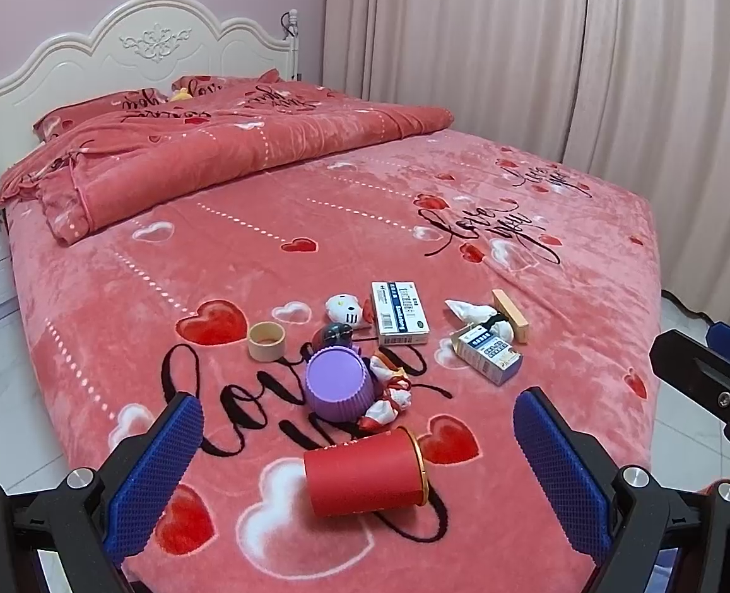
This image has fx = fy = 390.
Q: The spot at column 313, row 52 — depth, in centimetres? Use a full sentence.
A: The camera is separated from the spot at column 313, row 52 by 218.4 cm.
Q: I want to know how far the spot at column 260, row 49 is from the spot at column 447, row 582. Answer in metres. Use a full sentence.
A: As the crow flies, the spot at column 260, row 49 to the spot at column 447, row 582 is 2.456 m.
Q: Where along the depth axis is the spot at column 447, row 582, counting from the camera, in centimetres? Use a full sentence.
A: From the viewpoint of this photo, the spot at column 447, row 582 is 21.6 cm away.
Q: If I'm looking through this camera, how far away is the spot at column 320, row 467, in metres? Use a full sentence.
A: The depth of the spot at column 320, row 467 is 0.245 m.
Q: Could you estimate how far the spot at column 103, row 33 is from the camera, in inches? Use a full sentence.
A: The spot at column 103, row 33 has a depth from the camera of 46.0 in.
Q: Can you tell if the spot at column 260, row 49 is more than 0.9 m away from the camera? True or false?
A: True
